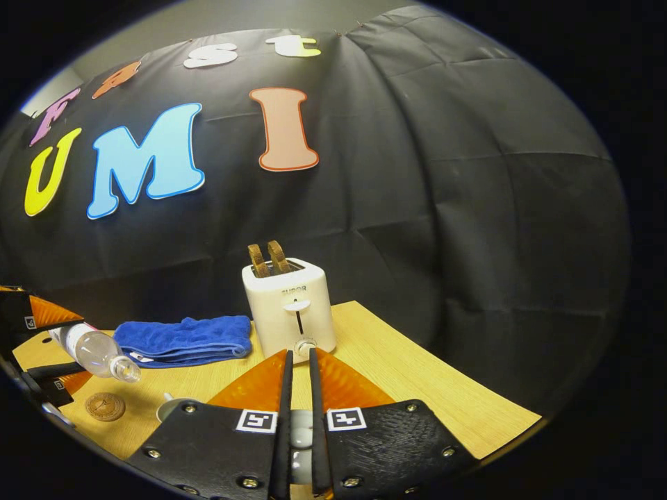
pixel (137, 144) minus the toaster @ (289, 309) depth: 46 mm
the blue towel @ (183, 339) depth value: 326 mm
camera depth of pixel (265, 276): 357 mm
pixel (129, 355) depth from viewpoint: 242 mm
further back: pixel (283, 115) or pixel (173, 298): pixel (283, 115)
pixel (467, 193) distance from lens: 417 mm
